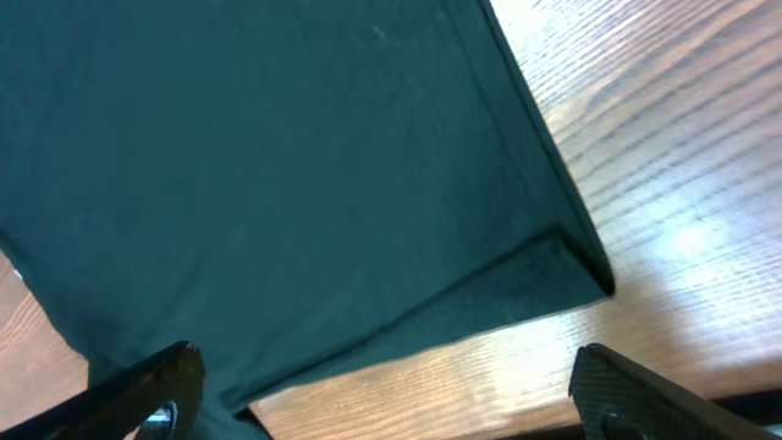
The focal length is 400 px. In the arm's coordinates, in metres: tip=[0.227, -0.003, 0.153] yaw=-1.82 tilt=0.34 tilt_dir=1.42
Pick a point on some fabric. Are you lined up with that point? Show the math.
Fabric: at (288, 196)
Spot straight below the gripper: (481, 163)
Error right in the image ~ -0.136 m
Error up in the image ~ -0.043 m
Image right, in the arm's axes = (cos(yaw), sin(yaw)) = (cos(-1.82), sin(-1.82)) = (-0.247, -0.969)
Image up, in the arm's axes = (-sin(yaw), cos(yaw)) = (0.969, -0.247)
Move = error right * image right + error up * image up = -0.136 * (-0.247, -0.969) + (-0.043) * (0.969, -0.247) = (-0.008, 0.142) m
New position = tip + move = (0.227, -0.003) + (-0.008, 0.142) = (0.219, 0.139) m
Length of the move = sqrt((-0.008)**2 + 0.142**2) = 0.142 m
Lined up (within 0.02 m)? 0.142 >= 0.02, so no
